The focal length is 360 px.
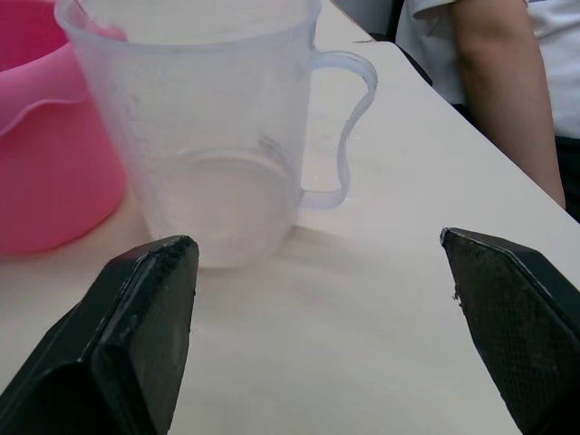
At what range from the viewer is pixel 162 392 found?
0.07 m

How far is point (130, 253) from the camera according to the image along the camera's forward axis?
7.9 cm

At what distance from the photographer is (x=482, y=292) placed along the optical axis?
0.08 meters

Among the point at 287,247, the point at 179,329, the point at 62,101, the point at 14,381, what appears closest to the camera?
the point at 14,381

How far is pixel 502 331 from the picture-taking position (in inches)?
2.81

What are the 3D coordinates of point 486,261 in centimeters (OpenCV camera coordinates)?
(4.4, 1.0, 7.9)

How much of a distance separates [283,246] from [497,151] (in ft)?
0.58

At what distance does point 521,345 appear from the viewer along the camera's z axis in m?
0.07

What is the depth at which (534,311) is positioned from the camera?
0.207 ft

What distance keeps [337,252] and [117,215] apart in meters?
0.12

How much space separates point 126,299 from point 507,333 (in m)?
0.07

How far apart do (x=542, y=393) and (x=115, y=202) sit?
0.646ft

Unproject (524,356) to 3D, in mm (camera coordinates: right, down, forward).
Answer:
(44, 27, 65)

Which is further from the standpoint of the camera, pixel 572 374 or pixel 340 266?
pixel 340 266

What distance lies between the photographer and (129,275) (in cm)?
6.5

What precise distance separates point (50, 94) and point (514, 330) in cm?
15.8

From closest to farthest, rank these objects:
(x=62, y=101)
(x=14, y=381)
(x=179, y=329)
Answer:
(x=14, y=381) < (x=179, y=329) < (x=62, y=101)

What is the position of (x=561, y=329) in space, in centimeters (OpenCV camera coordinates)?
(4.5, 1.9, 5.7)

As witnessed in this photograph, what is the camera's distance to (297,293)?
0.17 m

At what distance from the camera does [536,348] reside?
62 millimetres

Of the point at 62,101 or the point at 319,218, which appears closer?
the point at 62,101

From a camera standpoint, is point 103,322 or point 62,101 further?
point 62,101
